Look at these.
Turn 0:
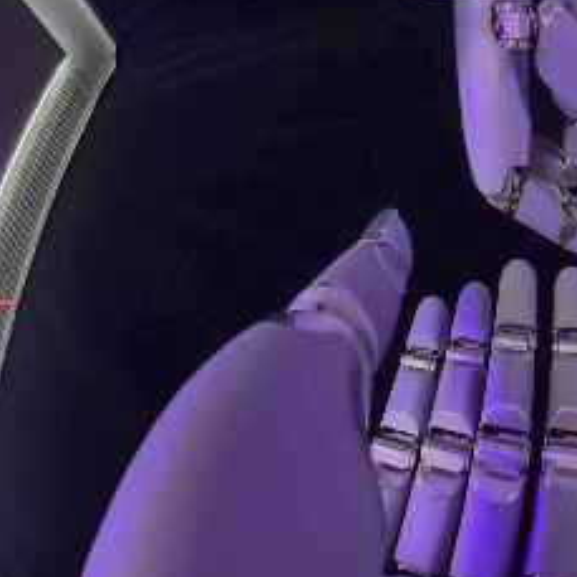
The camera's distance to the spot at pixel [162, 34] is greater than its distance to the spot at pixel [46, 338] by 41.3 cm.
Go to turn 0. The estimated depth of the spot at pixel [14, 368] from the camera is 103.5 cm.
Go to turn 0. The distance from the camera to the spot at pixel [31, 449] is 88.6 cm.
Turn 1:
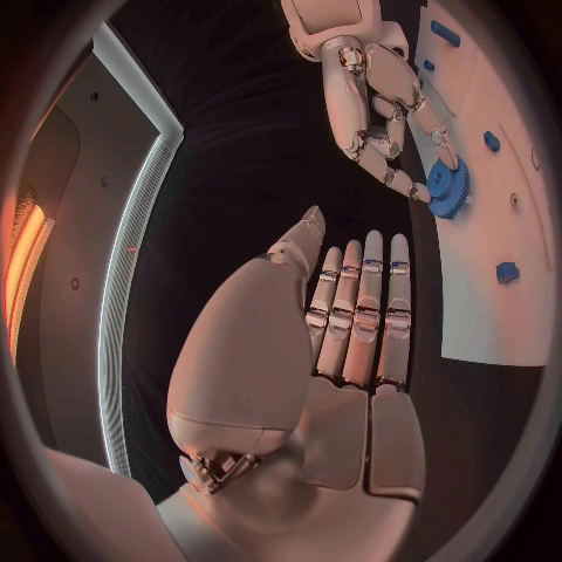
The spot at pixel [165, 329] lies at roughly 78.6 cm from the camera.
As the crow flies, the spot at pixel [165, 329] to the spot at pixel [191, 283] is 29.5 cm.
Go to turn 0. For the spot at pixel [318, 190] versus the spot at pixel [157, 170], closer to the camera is the spot at pixel [318, 190].
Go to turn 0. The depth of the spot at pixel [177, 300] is 84.9 cm.
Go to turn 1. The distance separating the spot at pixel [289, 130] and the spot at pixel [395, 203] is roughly 70.0 cm.
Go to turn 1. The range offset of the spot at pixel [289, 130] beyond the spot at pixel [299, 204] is 11.1 cm.
